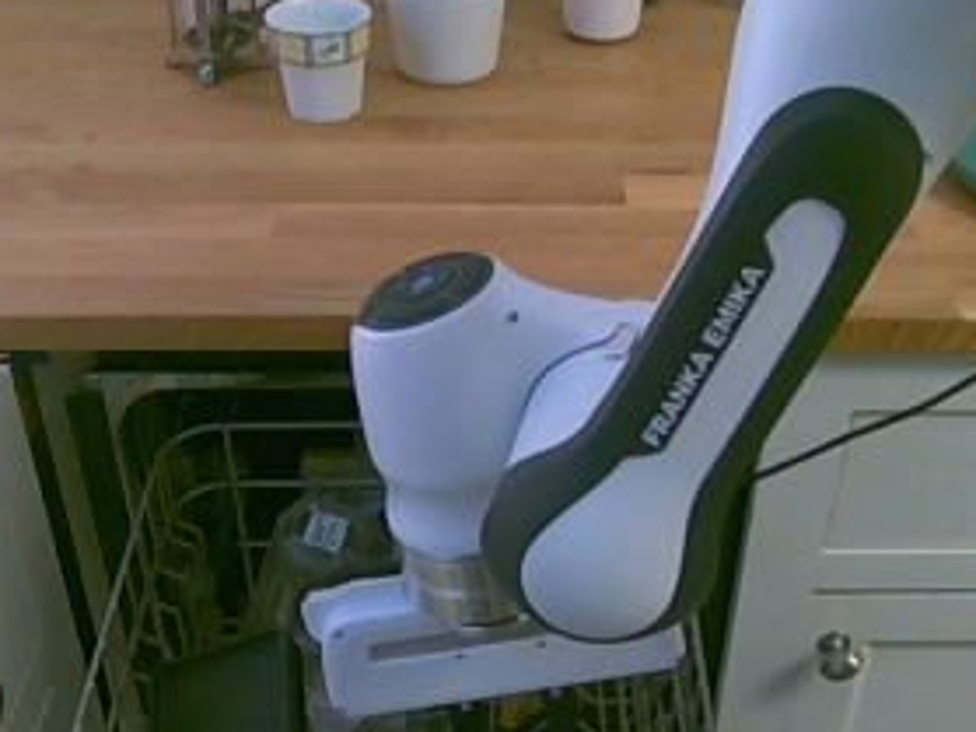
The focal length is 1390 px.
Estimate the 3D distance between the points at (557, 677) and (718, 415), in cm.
27.3
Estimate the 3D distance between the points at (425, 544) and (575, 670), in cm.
13.2
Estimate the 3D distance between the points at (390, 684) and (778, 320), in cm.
34.5
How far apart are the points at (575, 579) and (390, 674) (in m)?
0.224
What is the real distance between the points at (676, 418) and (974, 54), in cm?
16.7
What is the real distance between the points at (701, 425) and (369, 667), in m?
0.294
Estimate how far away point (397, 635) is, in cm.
74.9
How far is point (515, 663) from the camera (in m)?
0.761
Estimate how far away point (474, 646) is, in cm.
75.5
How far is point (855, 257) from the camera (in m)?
0.502
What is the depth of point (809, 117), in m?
0.487
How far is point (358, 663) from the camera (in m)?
0.760
